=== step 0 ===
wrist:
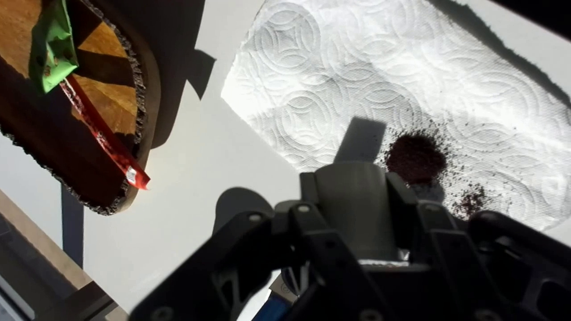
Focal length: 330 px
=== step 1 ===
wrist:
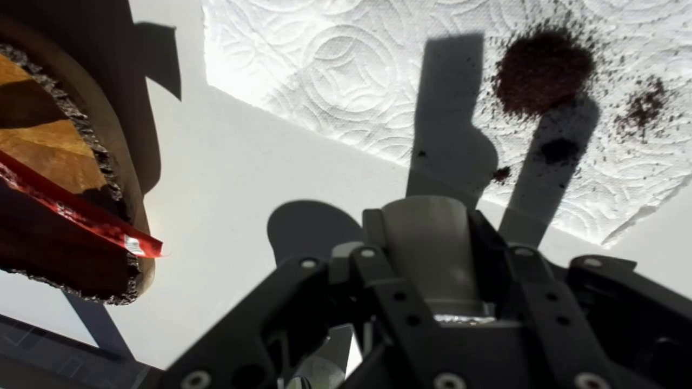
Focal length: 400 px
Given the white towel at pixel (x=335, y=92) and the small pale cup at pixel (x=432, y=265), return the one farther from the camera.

white towel

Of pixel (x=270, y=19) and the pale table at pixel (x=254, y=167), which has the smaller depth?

pixel (x=270, y=19)

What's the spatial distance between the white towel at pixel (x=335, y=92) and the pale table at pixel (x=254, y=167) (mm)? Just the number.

92

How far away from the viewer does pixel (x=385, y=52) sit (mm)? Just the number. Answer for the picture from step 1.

216

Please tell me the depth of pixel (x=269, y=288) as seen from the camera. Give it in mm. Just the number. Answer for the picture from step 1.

108

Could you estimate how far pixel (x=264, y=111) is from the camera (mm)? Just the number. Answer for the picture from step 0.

319

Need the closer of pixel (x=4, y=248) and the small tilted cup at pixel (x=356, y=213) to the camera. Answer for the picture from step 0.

small tilted cup at pixel (x=356, y=213)

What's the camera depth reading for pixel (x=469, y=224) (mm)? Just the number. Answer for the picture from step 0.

125

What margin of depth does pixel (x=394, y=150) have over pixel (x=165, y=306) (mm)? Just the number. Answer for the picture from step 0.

192

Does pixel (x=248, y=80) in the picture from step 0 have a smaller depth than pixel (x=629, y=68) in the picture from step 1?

no

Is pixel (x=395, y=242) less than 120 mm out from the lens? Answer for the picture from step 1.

no

